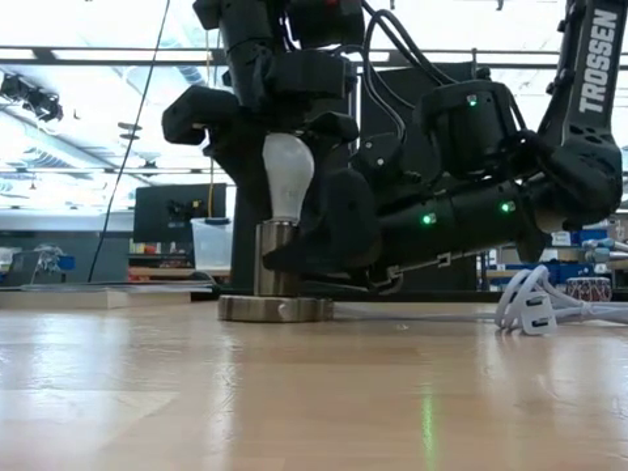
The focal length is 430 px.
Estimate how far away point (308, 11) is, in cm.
37.9
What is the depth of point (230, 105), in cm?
32.4
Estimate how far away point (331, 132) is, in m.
0.446
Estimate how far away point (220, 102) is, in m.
0.318
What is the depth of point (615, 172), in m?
0.325
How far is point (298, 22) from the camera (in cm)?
38.3
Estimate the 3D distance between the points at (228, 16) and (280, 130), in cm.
10.8
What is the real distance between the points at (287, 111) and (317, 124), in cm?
4.1
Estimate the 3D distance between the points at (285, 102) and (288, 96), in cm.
0.9
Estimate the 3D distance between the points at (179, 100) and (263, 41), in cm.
10.2
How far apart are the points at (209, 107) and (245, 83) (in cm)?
7.5
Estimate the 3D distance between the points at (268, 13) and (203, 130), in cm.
12.2
